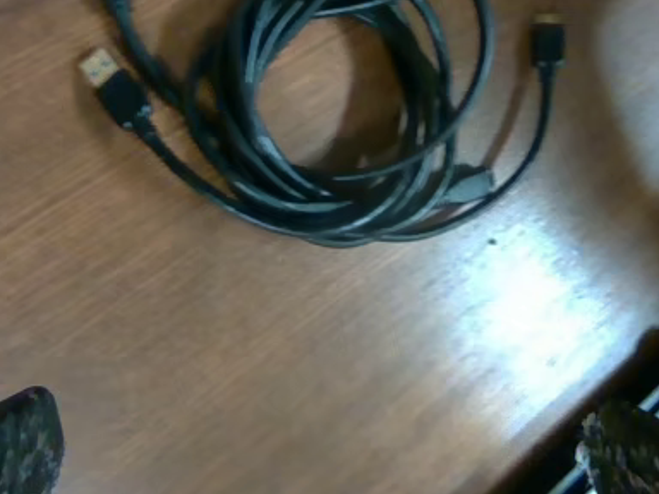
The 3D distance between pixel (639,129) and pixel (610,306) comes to 4 inches.
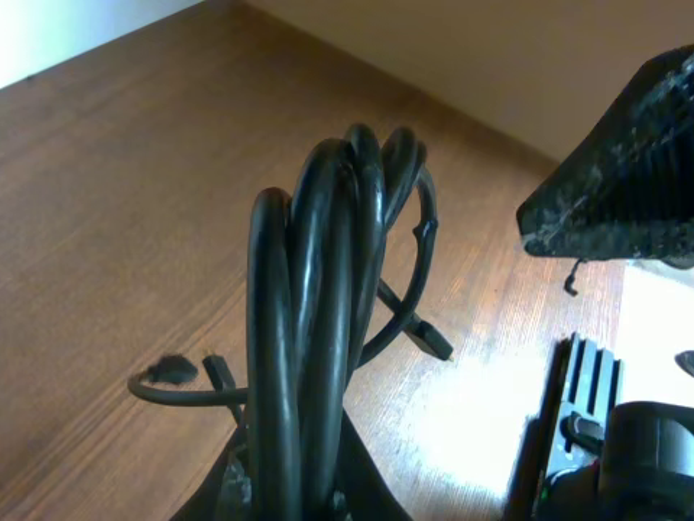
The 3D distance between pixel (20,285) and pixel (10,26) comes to 14 inches.
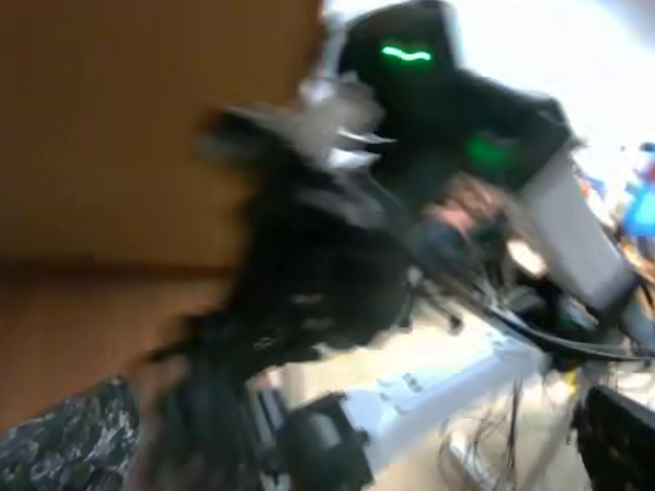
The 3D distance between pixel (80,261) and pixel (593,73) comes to 102 inches.
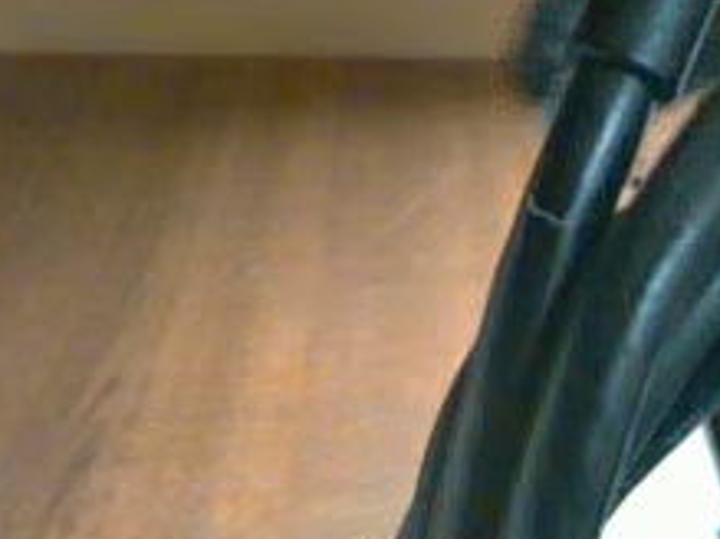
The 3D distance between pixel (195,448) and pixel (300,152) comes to 11 inches.
